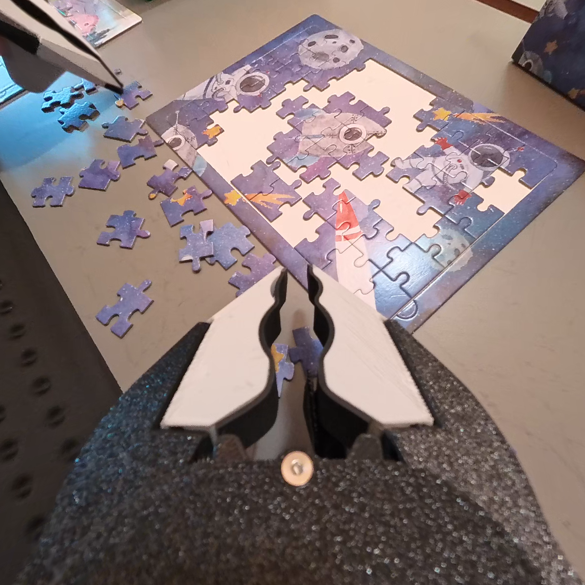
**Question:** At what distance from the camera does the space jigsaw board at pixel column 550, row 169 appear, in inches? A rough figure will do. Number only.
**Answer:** 8

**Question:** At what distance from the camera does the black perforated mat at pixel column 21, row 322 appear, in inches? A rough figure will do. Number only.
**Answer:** 7

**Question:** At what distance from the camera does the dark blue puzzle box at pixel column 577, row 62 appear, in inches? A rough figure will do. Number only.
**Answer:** 8

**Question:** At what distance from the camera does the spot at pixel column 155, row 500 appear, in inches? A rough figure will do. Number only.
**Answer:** 2

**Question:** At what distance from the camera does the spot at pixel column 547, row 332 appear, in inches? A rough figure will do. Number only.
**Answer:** 6

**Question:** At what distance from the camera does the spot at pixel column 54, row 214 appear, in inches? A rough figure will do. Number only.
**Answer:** 9

